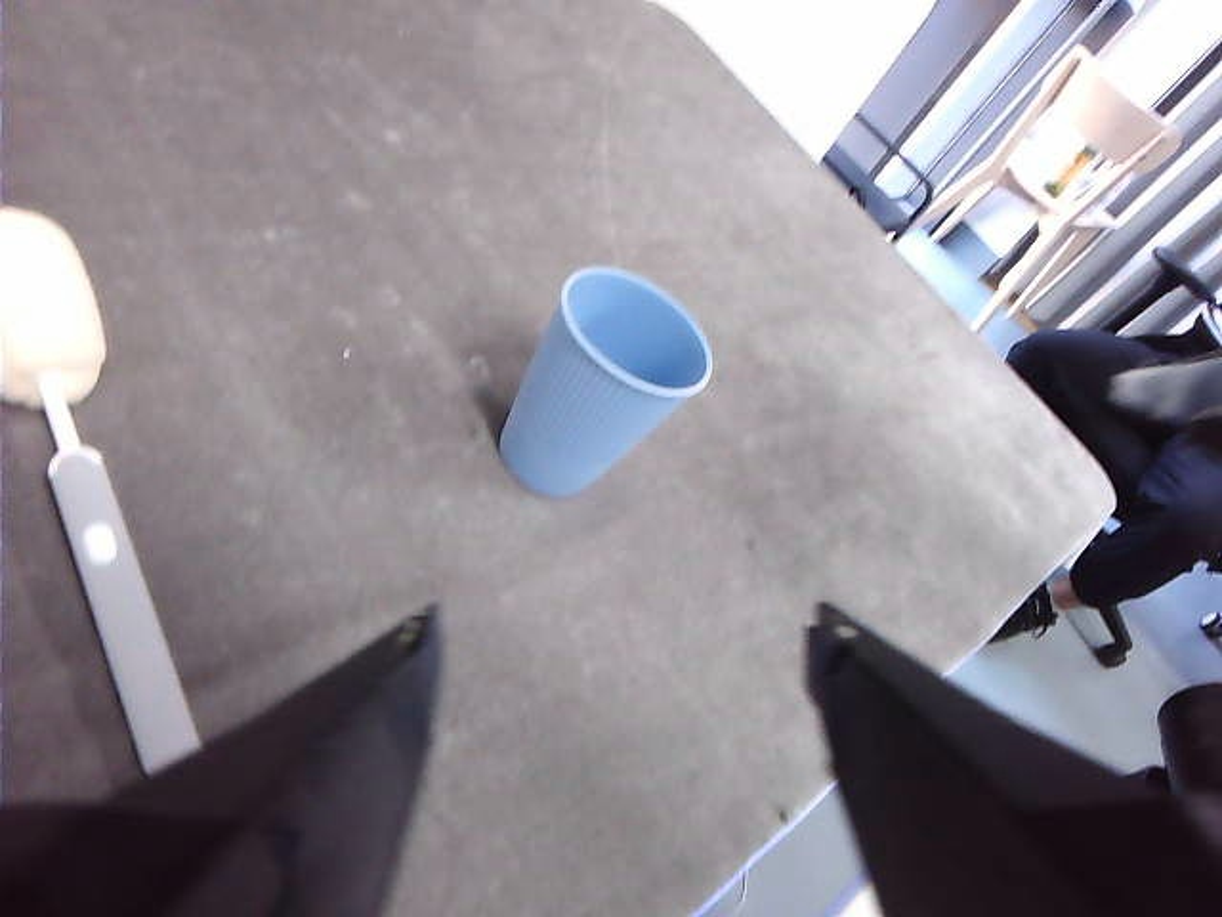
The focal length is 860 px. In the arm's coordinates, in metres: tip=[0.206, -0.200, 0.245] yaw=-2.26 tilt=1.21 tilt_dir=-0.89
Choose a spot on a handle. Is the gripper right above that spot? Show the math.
Handle: at (121, 612)
Spot straight below the gripper: below the image
Gap right in the image ≈ -0.093 m
Gap up in the image ≈ 0.115 m
Image right, in the arm's axes = (cos(yaw), sin(yaw)) = (cos(-2.26), sin(-2.26)) = (-0.636, -0.772)
Image up, in the arm's axes = (-sin(yaw), cos(yaw)) = (0.772, -0.636)
Move = gap right * image right + gap up * image up = -0.093 * (-0.636, -0.772) + 0.115 * (0.772, -0.636) = (0.148, -0.001) m
Goal = tip + move = (0.206, -0.200) + (0.148, -0.001) = (0.354, -0.201) m
Length of the move = sqrt(0.148^2 + (-0.001)^2) = 0.148 m
Lined up (within 0.02 m)? 0.148 >= 0.02, so no
